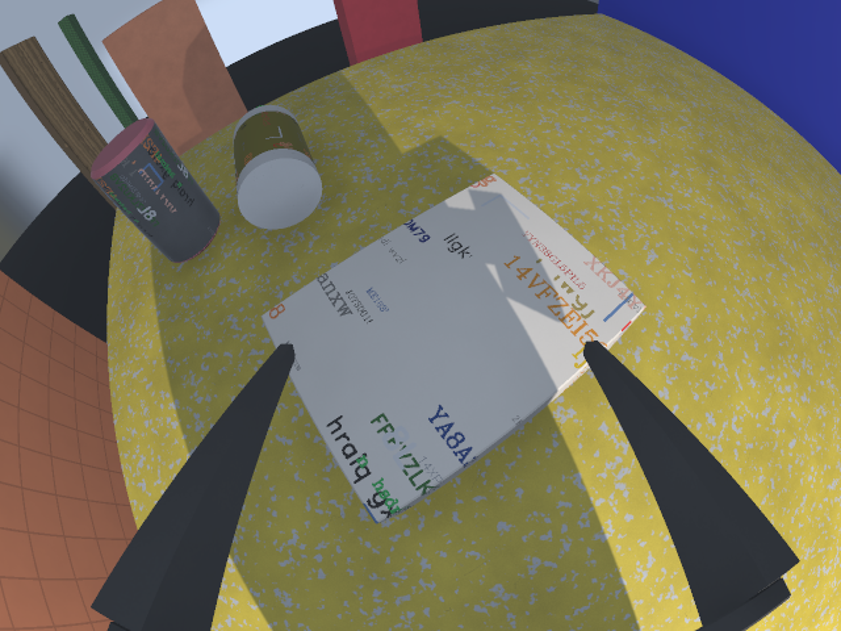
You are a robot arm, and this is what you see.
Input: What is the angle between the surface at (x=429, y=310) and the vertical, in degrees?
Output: 90
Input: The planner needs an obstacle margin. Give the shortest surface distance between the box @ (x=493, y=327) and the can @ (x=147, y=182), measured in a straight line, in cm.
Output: 15.4
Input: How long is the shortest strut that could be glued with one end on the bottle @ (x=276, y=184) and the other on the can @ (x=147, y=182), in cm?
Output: 3.5
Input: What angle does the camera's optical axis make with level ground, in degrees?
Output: 62
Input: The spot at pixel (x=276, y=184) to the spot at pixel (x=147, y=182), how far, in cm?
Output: 10.3
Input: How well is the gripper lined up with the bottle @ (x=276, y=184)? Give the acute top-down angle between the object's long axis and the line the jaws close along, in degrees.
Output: 66
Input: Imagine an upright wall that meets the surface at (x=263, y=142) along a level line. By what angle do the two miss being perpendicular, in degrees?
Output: 6
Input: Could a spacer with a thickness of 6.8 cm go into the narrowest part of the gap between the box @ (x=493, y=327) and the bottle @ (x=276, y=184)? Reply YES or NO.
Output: YES
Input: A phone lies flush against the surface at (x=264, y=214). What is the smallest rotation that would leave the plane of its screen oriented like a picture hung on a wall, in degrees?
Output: 0
